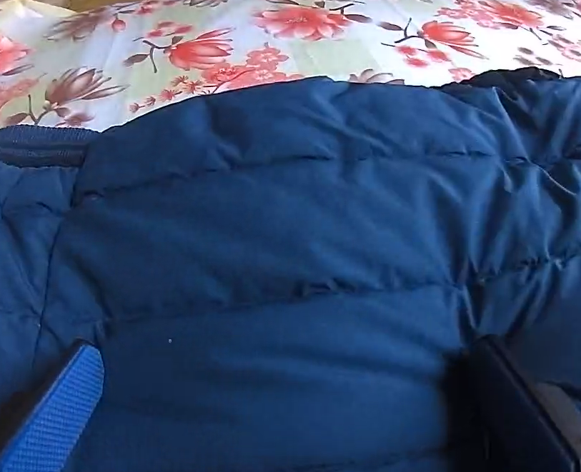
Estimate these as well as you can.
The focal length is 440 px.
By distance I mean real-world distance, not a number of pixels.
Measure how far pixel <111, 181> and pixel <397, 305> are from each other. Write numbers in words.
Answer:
eleven centimetres
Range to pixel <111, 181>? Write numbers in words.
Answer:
fifteen centimetres
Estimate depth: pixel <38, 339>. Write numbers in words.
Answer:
eleven centimetres
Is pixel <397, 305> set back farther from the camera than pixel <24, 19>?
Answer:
no
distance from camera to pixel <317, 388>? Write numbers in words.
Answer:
nine centimetres
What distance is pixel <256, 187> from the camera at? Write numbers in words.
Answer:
thirteen centimetres
